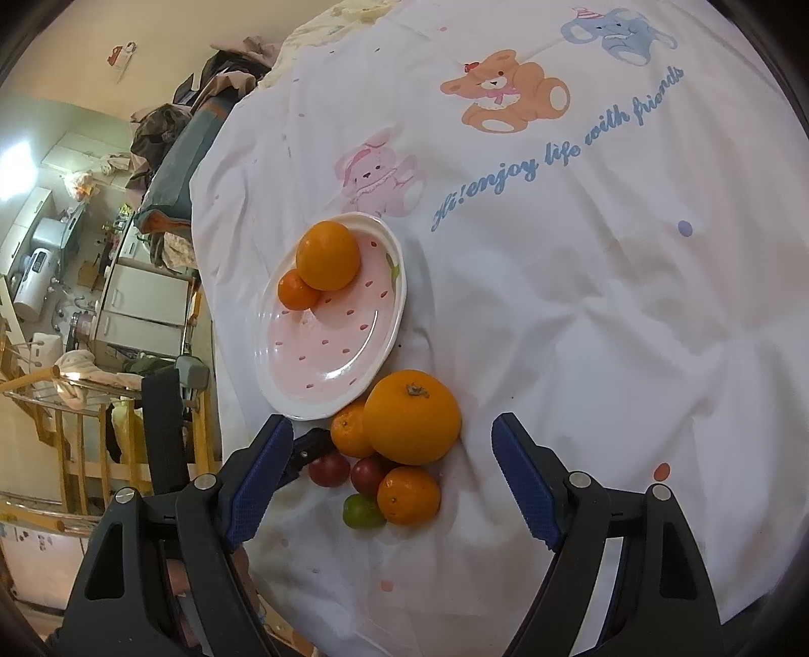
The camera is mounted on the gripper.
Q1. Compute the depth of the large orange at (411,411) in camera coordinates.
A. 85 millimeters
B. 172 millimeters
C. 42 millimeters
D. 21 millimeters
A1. B

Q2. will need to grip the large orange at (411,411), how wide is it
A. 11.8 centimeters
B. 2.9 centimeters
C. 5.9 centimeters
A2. C

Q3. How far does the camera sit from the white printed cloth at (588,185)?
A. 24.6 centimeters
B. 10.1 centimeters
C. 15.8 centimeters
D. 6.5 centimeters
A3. C

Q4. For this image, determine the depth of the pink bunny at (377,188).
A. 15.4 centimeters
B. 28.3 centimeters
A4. B

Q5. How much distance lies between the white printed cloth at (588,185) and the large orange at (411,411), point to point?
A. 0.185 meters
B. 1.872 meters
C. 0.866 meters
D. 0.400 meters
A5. A

